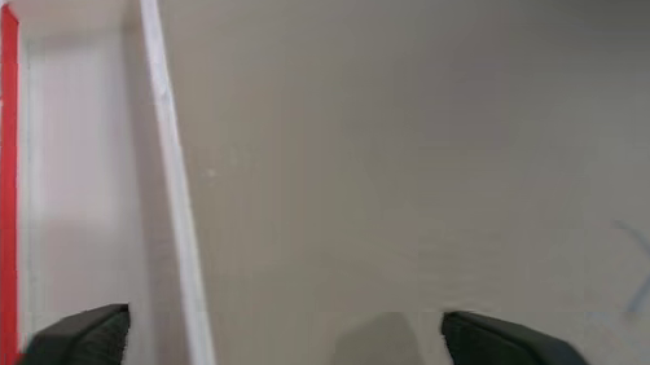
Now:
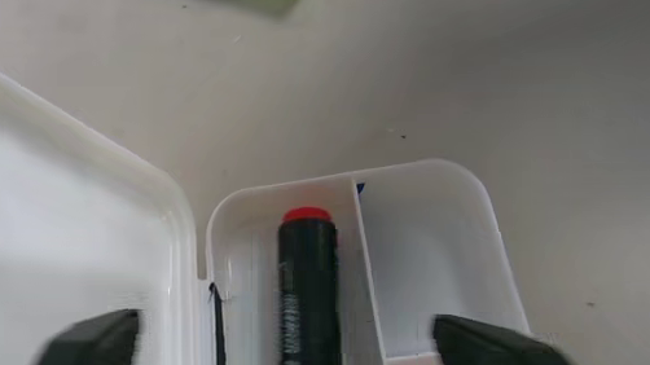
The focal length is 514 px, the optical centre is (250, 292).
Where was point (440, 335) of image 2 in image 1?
on the gripper
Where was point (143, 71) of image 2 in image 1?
out of view
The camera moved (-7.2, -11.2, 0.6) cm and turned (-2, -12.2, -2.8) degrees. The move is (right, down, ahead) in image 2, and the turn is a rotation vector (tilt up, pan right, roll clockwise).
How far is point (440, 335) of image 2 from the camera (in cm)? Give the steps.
In image 1: it moves with the camera, so can't triangulate
Depth ~ 10.9 cm
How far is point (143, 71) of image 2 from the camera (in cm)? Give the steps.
In image 1: out of view, so can't triangulate
Depth ~ 23.5 cm
